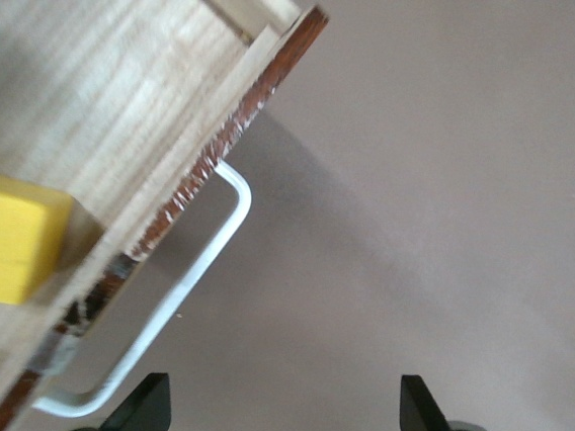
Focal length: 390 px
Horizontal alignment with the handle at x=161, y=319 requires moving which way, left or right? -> My answer: left.
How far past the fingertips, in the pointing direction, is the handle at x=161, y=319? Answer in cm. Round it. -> Around 6 cm forward.
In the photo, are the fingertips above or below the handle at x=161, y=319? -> The fingertips appear below the handle at x=161, y=319 in the photo.
